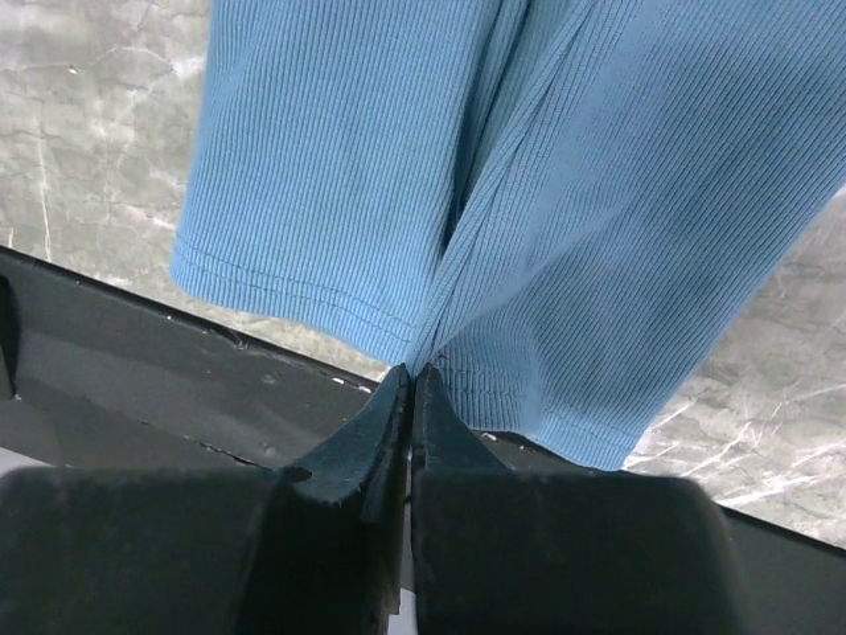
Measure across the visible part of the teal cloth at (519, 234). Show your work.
Actual size ~ 18.4 cm
Endpoints: (177, 234), (799, 234)
Size in the image = 799 - 177 = 622 px
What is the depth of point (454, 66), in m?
0.131
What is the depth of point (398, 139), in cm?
14.3
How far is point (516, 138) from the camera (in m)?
0.132
